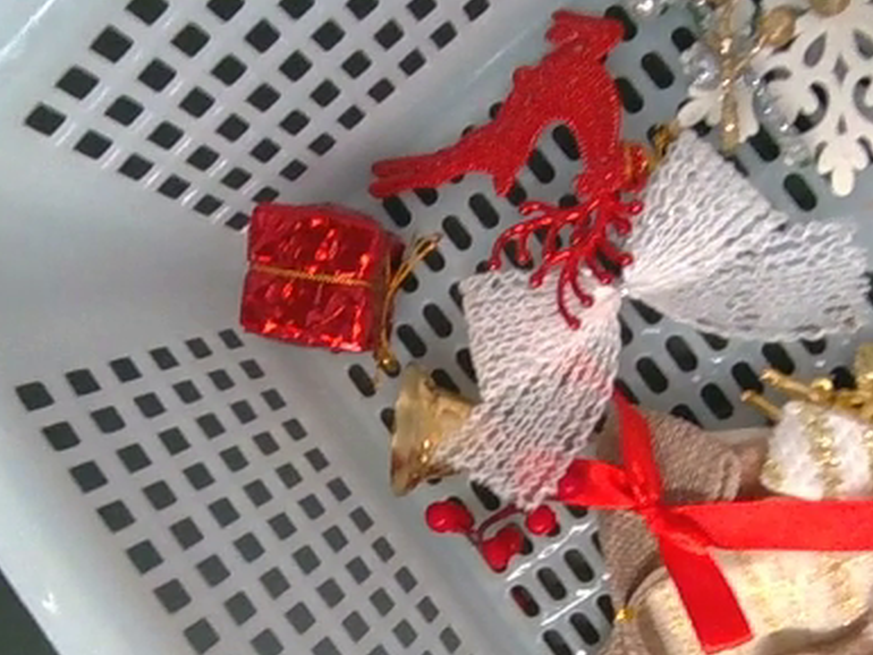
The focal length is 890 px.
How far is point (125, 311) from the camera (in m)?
0.218
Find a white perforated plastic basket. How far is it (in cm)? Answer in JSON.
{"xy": [12, 375], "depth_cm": 18.3}
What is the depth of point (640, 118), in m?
0.229
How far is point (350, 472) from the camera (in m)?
0.251
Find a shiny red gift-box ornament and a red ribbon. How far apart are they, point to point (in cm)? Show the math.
Shiny red gift-box ornament: pixel (311, 277), depth ≈ 22.0 cm
Red ribbon: pixel (851, 545), depth ≈ 20.4 cm
Offset across the image ≈ 14.2 cm
Depth offset = 22.0 - 20.4 = 1.6 cm
Straight-line distance = √(offset across the image² + depth offset²) = √(14.2² + 1.6²) = 14.3 cm
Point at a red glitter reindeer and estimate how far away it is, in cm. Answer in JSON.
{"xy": [511, 123], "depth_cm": 23.1}
